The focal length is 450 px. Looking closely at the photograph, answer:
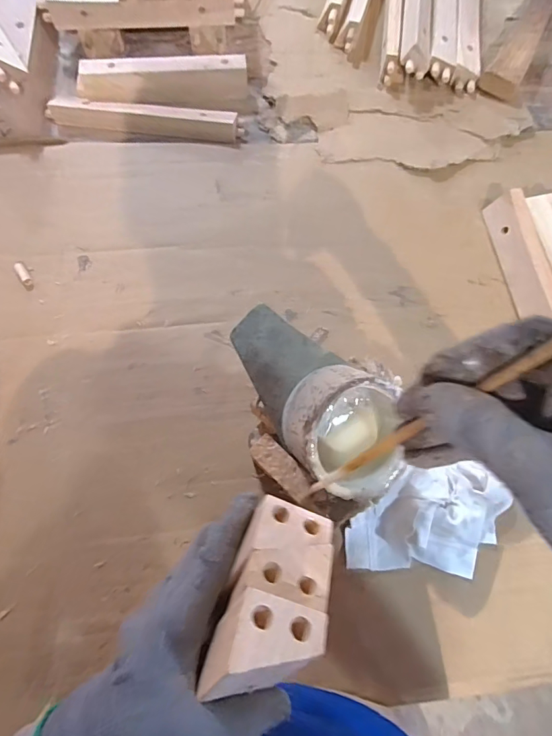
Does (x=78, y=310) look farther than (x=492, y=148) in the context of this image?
No

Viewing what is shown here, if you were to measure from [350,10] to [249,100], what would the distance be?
0.679 feet

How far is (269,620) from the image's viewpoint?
200mm

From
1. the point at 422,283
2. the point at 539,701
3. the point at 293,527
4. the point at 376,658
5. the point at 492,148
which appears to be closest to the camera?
the point at 293,527

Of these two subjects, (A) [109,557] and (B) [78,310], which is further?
(B) [78,310]

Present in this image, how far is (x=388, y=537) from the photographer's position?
1.471ft

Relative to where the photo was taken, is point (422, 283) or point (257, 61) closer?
point (422, 283)

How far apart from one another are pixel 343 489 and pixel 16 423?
0.37 m

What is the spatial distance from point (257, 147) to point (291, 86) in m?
0.12

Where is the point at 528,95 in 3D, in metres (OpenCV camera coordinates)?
(0.381, -0.411, 0.677)

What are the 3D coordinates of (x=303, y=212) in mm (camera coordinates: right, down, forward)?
(35, -200, 578)

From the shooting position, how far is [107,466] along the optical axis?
47.5cm

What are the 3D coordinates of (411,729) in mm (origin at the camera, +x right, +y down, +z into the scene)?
(131, 348, 432)

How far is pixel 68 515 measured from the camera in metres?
0.46

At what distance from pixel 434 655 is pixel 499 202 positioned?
0.52 metres

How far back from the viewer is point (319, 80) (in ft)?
2.17

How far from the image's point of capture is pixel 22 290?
0.53 m

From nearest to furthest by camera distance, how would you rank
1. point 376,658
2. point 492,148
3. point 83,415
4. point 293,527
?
point 293,527 → point 376,658 → point 83,415 → point 492,148

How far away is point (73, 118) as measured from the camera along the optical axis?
61.5 cm

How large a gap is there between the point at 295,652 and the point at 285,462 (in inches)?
5.87

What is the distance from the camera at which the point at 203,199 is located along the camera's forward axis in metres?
0.58

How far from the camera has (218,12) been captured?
620 mm

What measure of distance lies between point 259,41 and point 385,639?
80.1cm
